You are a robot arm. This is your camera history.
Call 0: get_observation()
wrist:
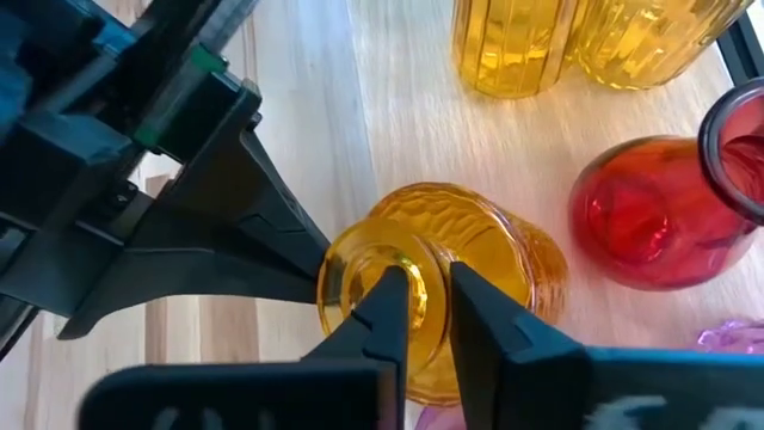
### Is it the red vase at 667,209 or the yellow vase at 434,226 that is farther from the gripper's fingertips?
the red vase

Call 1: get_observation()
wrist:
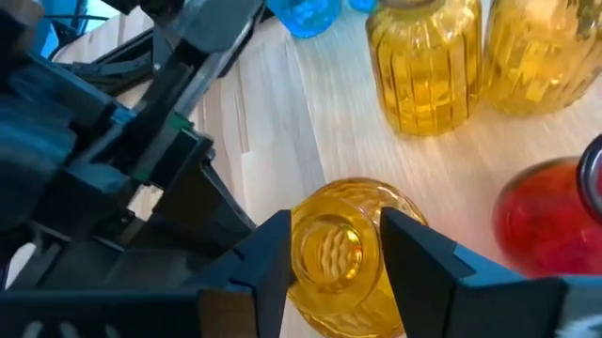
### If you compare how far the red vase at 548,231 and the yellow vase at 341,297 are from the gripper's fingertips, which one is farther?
the red vase

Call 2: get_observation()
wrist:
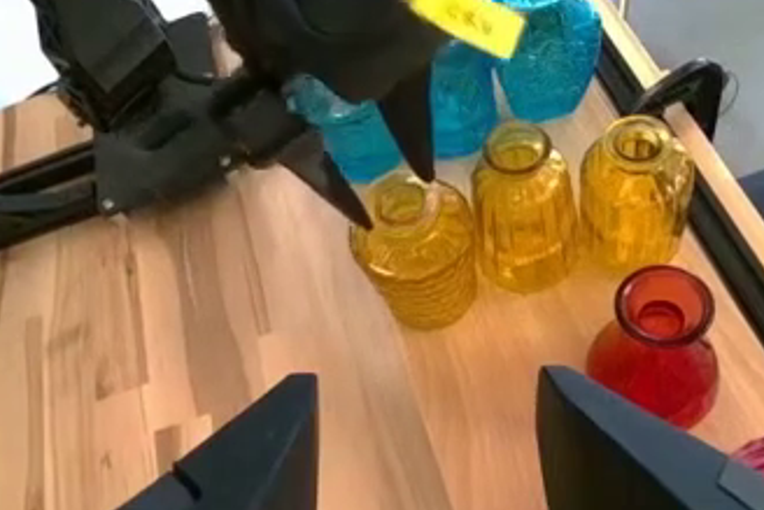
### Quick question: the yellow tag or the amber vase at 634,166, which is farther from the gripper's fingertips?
the amber vase

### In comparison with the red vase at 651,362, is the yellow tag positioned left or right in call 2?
left

